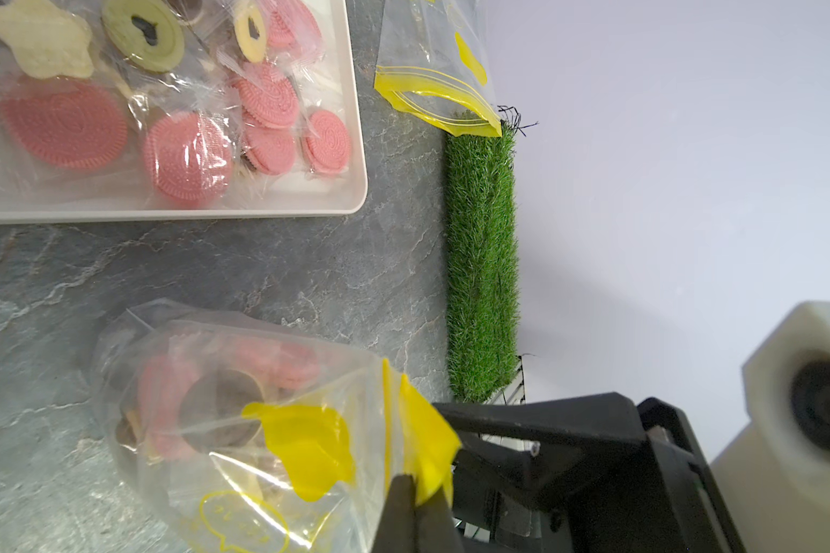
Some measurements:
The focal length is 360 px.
Input: Say whether the arm needs to shift left or right to align with the ziploc bag near (432, 78). Reply in plain English.
Output: It's right for the ziploc bag near (432, 78).
Input: how far forward along the tool axis is the ziploc bag near (432, 78) relative to the finger tips
I need it in cm. Reply in plain English.
Output: Close to 35.4 cm.
Input: Up or down, in the image from the gripper's camera, to point the fingers at the ziploc bag near (432, 78)? Reply in plain English.
Output: Up, as the camera sees it.
